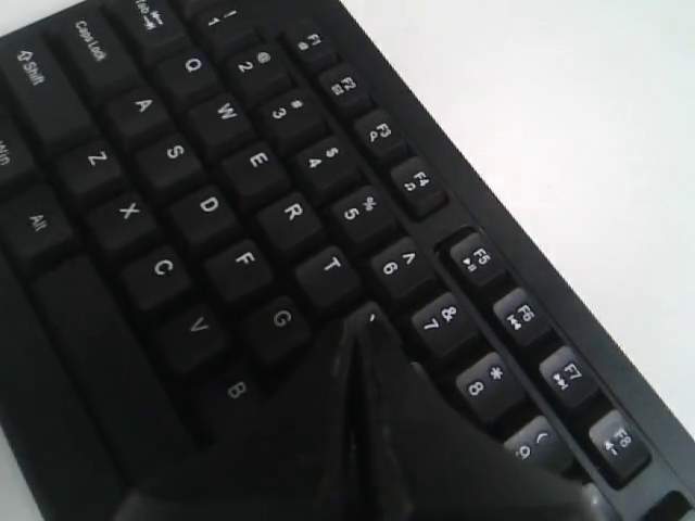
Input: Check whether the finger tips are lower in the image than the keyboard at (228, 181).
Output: Yes.
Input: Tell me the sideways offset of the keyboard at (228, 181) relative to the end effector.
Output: For the keyboard: 3.5 cm to the left.
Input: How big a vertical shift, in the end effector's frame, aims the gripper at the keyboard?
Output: Moving 3.6 cm up aligns it.
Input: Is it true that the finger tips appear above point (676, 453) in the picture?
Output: Yes.
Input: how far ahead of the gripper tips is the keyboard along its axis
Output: About 4.7 cm along the axis.
